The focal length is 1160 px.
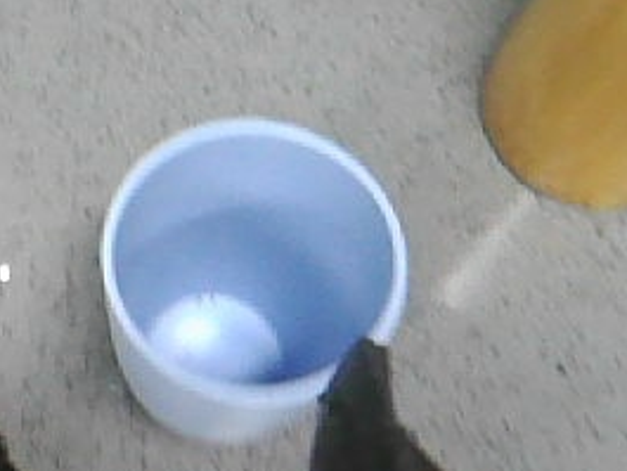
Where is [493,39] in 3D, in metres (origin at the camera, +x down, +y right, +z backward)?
(-0.076, 0.069, -0.461)

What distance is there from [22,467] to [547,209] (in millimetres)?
209

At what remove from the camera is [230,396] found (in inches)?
10.96

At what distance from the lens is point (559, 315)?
0.421 metres

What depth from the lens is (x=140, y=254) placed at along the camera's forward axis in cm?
33.4

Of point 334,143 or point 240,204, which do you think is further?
point 334,143

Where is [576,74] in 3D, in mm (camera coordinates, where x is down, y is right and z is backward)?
(-51, 82, -380)

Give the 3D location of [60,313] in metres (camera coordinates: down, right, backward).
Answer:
(0.027, -0.086, -0.388)

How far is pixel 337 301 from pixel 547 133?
0.367ft

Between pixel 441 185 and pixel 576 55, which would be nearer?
pixel 576 55

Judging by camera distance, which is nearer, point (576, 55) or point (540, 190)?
point (576, 55)

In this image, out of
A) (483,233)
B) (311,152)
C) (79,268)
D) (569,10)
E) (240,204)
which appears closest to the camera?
(311,152)

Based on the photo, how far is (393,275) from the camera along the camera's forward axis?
0.297m

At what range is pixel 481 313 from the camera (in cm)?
41.6

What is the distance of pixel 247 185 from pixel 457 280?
117 mm

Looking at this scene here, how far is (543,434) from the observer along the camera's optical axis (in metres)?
0.403

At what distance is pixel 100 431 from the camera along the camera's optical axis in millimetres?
375

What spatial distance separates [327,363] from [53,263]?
106mm

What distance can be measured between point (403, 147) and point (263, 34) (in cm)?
6.9

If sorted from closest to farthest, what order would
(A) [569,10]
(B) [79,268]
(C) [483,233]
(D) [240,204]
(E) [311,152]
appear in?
1. (E) [311,152]
2. (D) [240,204]
3. (A) [569,10]
4. (B) [79,268]
5. (C) [483,233]

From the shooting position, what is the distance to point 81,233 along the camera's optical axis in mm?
400

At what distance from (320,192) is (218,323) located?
9.1 cm

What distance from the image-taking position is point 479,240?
0.427 meters
